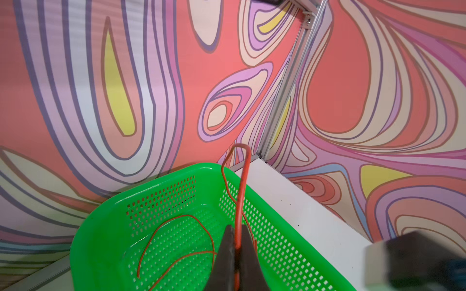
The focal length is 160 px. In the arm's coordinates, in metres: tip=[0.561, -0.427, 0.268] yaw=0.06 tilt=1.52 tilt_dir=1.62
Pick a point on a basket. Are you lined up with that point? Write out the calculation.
Basket: at (114, 233)
Where the gripper would land if lowered straight down: (232, 237)
Error right in the image: about -0.146 m
Error up in the image: about 0.104 m
Image right, in the arm's axes = (cos(yaw), sin(yaw)) = (cos(0.06), sin(0.06)) = (0.998, 0.060)
Image up, in the arm's axes = (-sin(yaw), cos(yaw)) = (-0.060, 0.998)
Move = error right * image right + error up * image up = -0.146 * (0.998, 0.060) + 0.104 * (-0.060, 0.998) = (-0.152, 0.095) m
New position = tip + move = (0.561, -0.427) + (-0.152, 0.095) = (0.409, -0.332) m
Length of the move = sqrt((-0.152)^2 + 0.095^2) = 0.179 m
Lined up (within 0.02 m)? 0.179 >= 0.02, so no
